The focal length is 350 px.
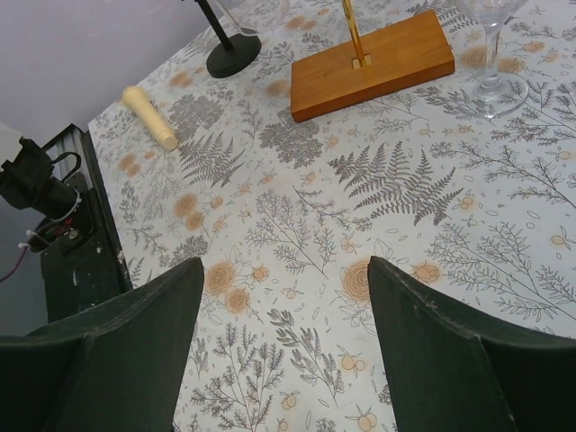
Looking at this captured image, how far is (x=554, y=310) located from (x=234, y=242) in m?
0.318

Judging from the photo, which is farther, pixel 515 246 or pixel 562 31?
pixel 562 31

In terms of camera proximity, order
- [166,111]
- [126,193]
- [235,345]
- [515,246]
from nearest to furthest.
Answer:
[515,246] < [235,345] < [126,193] < [166,111]

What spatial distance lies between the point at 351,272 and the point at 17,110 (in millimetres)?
817

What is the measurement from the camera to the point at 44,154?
0.547 meters

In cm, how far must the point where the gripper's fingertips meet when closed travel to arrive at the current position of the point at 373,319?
19.7

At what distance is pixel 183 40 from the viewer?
2.724ft

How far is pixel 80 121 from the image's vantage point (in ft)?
2.717

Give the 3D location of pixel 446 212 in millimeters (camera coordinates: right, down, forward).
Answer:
(153, -7, 341)

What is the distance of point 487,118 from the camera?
1.240 feet

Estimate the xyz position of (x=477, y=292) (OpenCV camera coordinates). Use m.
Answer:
(0.158, 0.061, 0.293)

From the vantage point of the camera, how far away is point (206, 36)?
791mm

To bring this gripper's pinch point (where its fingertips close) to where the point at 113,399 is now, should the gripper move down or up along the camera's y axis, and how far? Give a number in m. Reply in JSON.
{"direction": "down", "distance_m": 0.019}

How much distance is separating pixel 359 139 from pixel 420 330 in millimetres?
371

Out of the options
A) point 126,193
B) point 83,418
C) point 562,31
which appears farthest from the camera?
point 126,193

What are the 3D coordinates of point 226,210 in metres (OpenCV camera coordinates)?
(-0.082, -0.013, 0.468)

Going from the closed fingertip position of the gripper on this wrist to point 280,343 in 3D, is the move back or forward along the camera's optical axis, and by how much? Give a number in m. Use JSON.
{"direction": "forward", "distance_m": 0.191}

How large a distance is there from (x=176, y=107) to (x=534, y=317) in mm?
638

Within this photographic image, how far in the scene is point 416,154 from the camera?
0.391 meters

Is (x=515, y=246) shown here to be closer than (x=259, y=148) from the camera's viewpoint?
Yes

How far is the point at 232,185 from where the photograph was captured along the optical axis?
48.8 cm

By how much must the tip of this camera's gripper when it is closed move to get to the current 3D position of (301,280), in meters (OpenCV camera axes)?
(0.015, 0.043, 0.218)

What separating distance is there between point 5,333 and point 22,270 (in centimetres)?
11.5

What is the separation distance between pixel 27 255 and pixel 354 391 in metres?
0.612

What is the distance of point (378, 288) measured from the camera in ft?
0.442

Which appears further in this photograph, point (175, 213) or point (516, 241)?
point (175, 213)

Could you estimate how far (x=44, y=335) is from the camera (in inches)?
2.69
